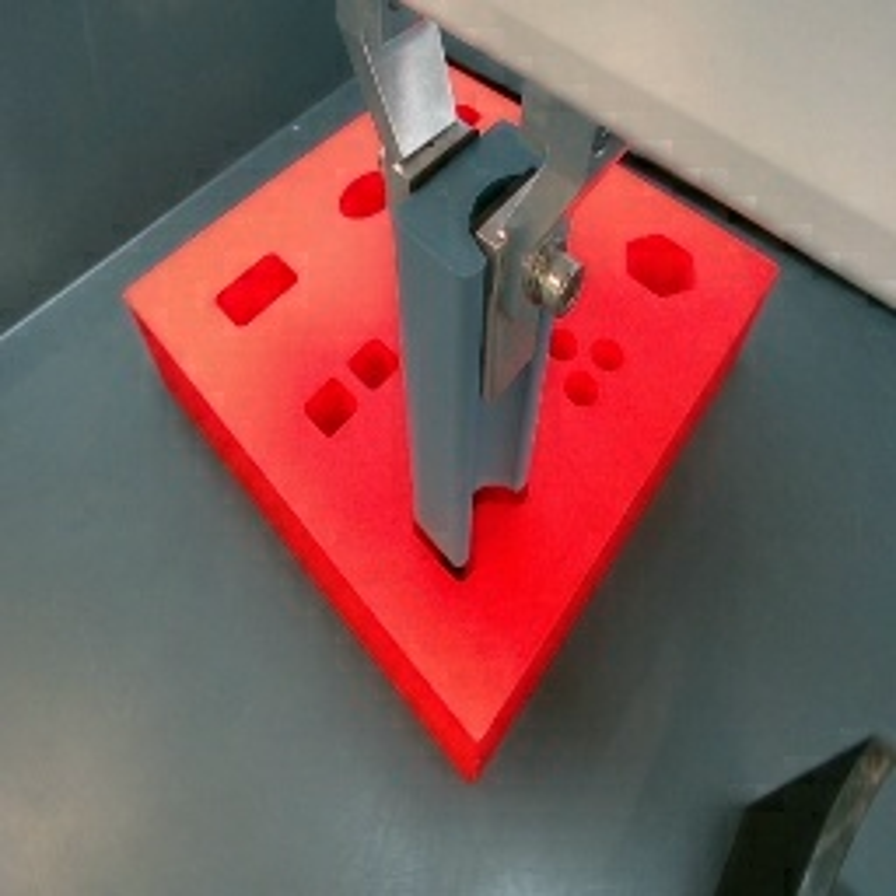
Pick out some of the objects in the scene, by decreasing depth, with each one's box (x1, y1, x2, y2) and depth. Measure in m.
- red block with holes: [126, 119, 774, 777]; 0.248 m
- black metal part: [718, 738, 896, 896]; 0.157 m
- black metal part: [392, 122, 550, 567]; 0.149 m

